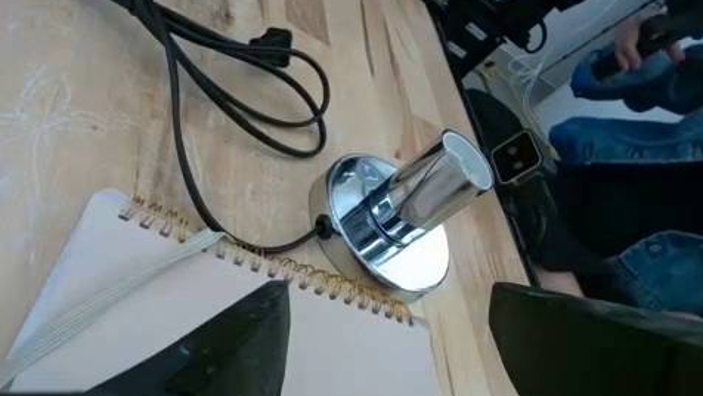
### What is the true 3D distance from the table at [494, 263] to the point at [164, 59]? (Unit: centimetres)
23.0

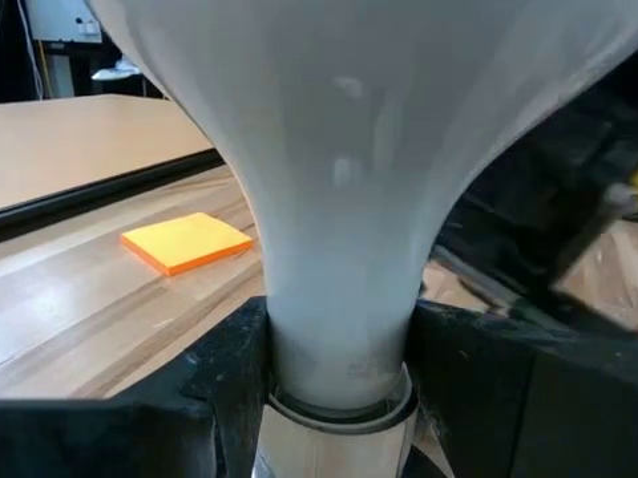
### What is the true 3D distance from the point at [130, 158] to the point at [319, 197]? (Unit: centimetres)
54.2

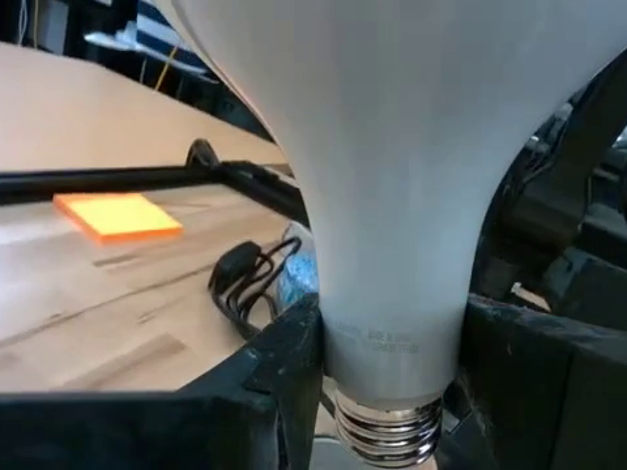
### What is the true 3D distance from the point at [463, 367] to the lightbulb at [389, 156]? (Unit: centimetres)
5.2

